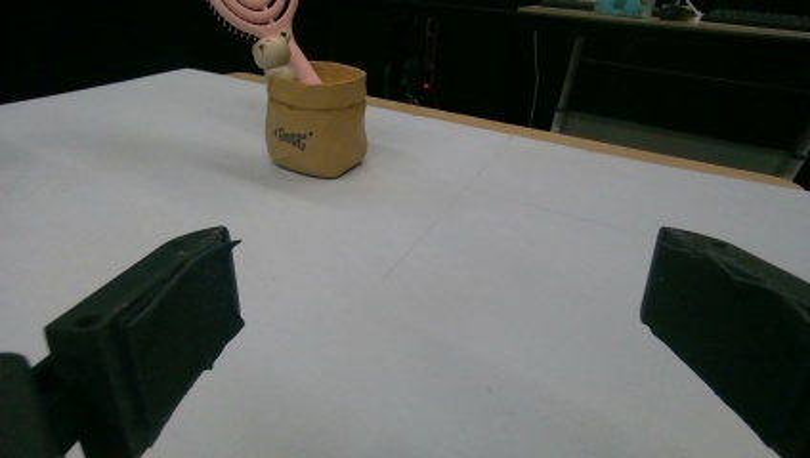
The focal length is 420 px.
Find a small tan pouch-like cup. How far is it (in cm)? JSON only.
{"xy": [316, 113], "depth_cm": 30.7}
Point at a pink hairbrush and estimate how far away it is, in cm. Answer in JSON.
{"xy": [260, 18], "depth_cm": 30.2}
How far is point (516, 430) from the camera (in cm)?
16.0
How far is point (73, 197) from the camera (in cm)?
29.5
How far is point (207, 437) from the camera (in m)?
0.153
